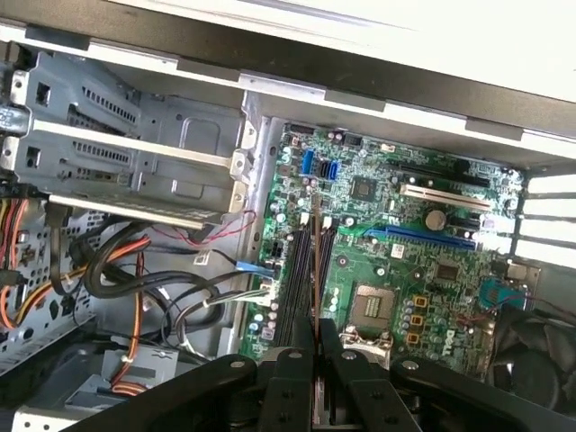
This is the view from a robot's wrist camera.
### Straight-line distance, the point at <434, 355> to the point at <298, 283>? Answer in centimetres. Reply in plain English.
The straight-line distance between the point at <434, 355> and the point at <298, 283> is 15.6 cm.

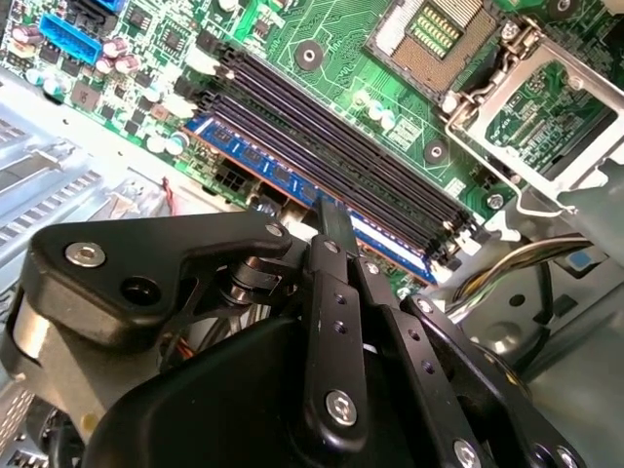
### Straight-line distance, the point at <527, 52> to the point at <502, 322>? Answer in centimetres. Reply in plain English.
The straight-line distance between the point at <527, 52> and the point at <502, 322> is 16.7 cm.

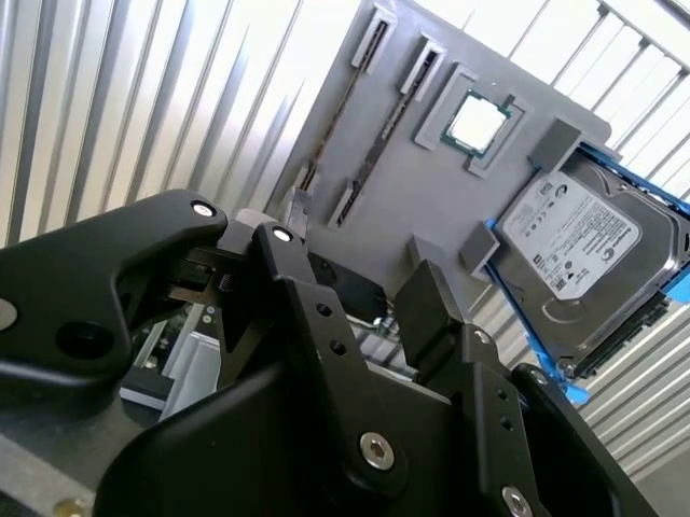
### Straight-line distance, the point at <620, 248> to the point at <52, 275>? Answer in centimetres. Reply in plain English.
The straight-line distance between the point at <620, 248> and the point at <52, 275> is 25.8 cm.

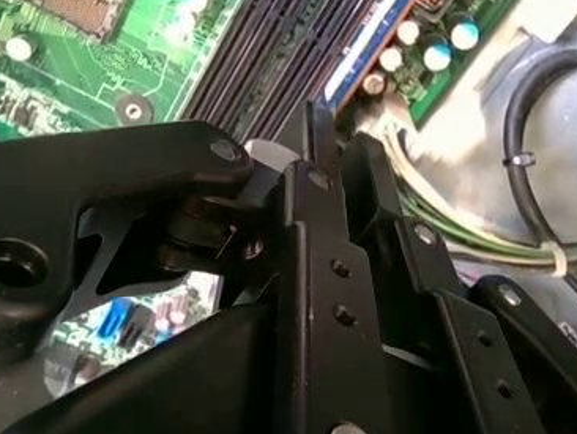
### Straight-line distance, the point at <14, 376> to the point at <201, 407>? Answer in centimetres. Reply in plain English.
The straight-line distance between the point at <14, 376> and the point at <201, 407> is 2.1 cm.

